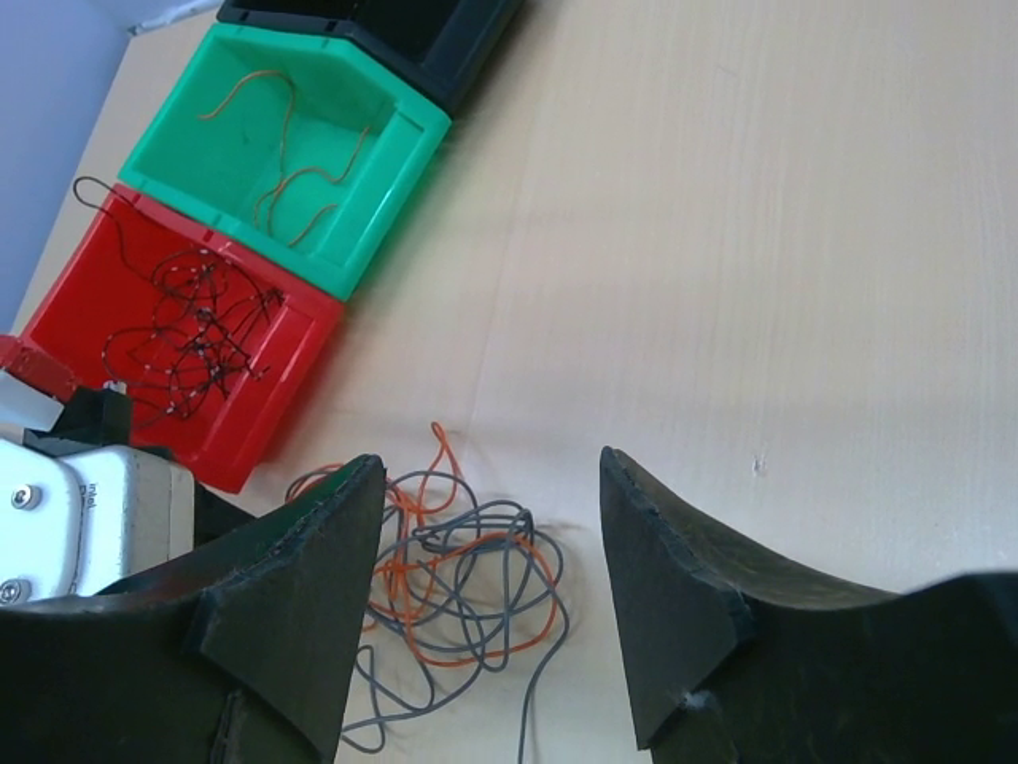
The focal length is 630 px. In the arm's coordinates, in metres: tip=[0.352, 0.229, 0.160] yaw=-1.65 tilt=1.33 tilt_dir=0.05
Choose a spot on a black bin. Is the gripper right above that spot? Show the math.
Black bin: at (436, 43)
Where the gripper would land: (647, 551)
Offset right in the picture ~ -0.071 m
Offset up in the picture ~ 0.267 m
Picture right, in the arm's axes = (cos(yaw), sin(yaw)) = (cos(-1.65), sin(-1.65)) = (-0.079, -0.997)
Picture up, in the arm's axes = (-sin(yaw), cos(yaw)) = (0.997, -0.079)
Move = offset right * picture right + offset up * picture up = -0.071 * (-0.079, -0.997) + 0.267 * (0.997, -0.079) = (0.272, 0.050) m
Goal = tip + move = (0.352, 0.229) + (0.272, 0.050) = (0.624, 0.279) m
Distance to move = sqrt(0.272**2 + 0.050**2) = 0.277 m
Lined up (within 0.02 m)? 0.277 >= 0.02, so no
